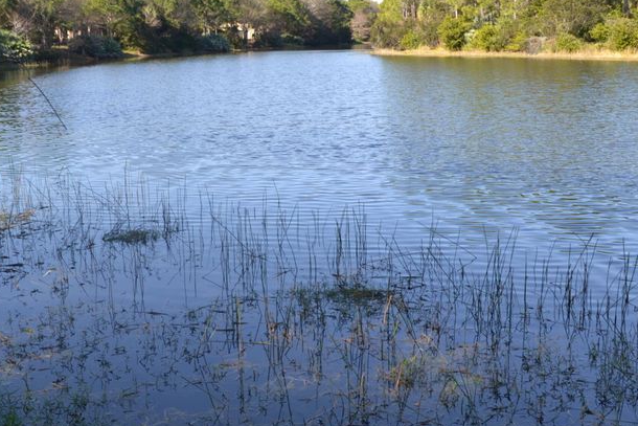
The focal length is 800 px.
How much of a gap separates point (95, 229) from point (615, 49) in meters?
52.8

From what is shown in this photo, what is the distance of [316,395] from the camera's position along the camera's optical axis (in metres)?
6.55

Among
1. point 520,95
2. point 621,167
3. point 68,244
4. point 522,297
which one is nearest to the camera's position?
point 522,297

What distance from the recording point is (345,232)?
12136 millimetres

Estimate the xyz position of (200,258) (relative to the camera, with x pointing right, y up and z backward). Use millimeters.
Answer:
(-1617, -612, -10819)

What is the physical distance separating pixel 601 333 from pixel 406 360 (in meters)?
2.10

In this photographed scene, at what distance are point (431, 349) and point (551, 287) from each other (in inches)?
97.0

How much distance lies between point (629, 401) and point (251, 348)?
10.8 ft

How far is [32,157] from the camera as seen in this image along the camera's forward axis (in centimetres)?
2037

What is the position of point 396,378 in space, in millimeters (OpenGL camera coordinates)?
(653, -1396, -6800)

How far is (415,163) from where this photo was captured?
18.4 m

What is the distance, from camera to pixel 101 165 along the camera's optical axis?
61.6ft

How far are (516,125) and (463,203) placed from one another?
37.2 ft

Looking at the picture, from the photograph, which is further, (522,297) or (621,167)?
(621,167)

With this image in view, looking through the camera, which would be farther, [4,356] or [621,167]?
[621,167]

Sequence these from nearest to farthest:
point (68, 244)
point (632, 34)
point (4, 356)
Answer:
point (4, 356), point (68, 244), point (632, 34)

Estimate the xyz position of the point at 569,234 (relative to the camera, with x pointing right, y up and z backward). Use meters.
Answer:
(3.62, -0.32, -11.90)

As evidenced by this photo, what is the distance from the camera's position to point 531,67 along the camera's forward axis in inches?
1995

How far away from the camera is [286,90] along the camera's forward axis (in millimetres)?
41875

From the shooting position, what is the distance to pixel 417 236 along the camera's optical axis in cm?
1196

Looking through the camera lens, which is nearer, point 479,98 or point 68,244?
point 68,244

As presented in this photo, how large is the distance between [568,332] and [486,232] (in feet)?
13.2

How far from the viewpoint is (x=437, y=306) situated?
873cm
